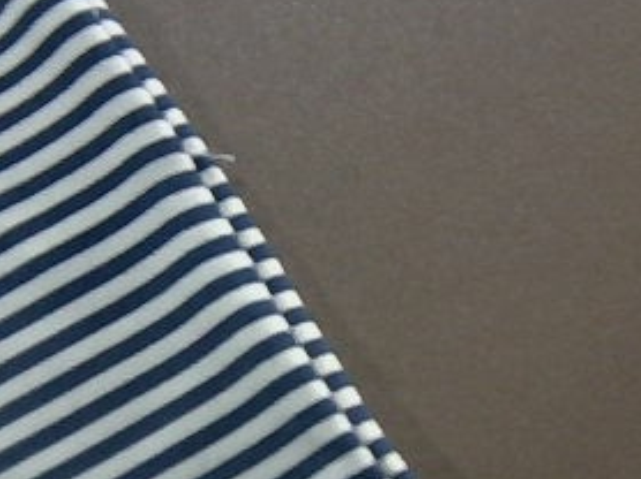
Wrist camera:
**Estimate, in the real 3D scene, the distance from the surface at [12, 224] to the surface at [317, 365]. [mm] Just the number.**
55

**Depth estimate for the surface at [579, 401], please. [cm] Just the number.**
16.7

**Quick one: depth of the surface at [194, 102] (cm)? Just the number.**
19.0

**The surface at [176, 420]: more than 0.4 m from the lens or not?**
Nope.

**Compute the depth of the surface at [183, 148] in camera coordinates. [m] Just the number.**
0.183

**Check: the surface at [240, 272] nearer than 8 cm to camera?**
Nope.

